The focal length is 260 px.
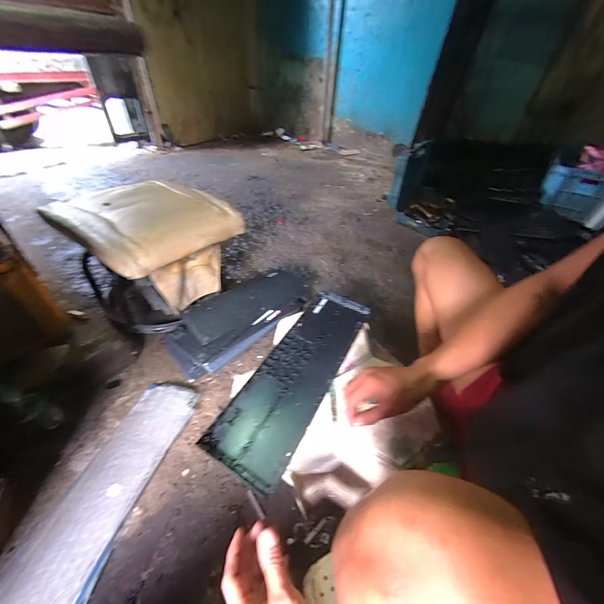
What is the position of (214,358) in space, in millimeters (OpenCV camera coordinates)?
(-241, 155, 708)

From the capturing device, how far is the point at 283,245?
138.4cm

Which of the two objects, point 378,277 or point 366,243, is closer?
point 378,277

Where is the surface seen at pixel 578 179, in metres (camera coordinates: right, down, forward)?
(1.549, -0.686, 1.446)

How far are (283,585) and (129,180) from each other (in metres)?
2.466

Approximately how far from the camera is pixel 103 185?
188.9cm

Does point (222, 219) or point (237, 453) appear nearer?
point (237, 453)

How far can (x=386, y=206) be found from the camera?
5.550 ft

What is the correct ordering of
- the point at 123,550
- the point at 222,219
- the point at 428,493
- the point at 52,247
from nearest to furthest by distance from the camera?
the point at 428,493 → the point at 123,550 → the point at 222,219 → the point at 52,247

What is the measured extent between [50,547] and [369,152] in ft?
9.584

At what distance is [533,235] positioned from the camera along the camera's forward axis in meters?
1.355

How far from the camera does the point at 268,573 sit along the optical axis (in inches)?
11.08

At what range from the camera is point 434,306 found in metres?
0.552

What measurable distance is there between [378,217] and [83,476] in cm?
171.8

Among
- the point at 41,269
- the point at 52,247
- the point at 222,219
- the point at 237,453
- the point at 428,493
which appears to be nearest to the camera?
the point at 428,493

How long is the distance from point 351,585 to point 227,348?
2.094 feet

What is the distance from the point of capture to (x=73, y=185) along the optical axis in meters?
1.837

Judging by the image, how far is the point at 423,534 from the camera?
0.149 metres

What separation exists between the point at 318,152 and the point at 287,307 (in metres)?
2.223

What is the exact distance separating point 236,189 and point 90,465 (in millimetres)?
1630

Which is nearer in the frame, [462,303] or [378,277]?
[462,303]

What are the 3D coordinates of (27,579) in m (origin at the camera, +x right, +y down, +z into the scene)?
(-0.486, 0.491, 0.458)

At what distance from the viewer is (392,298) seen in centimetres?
110.5
